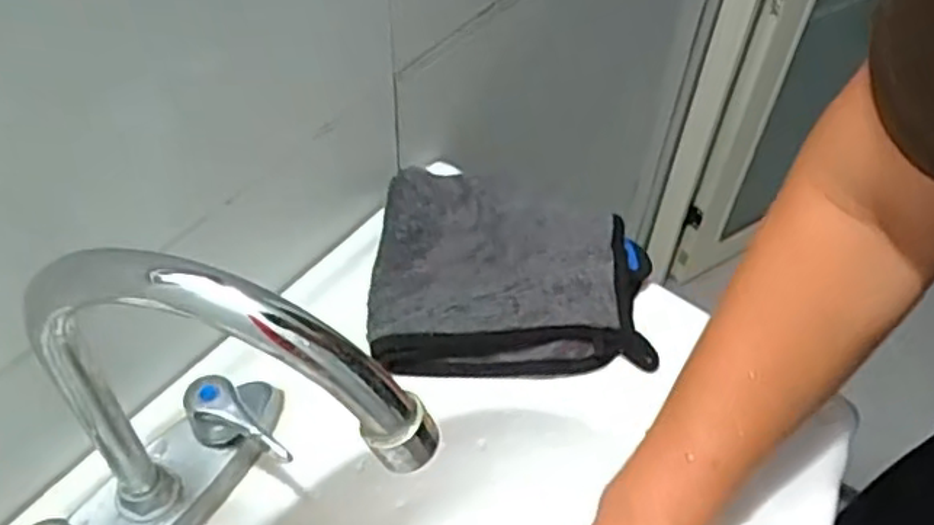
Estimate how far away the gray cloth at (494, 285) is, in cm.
55.2
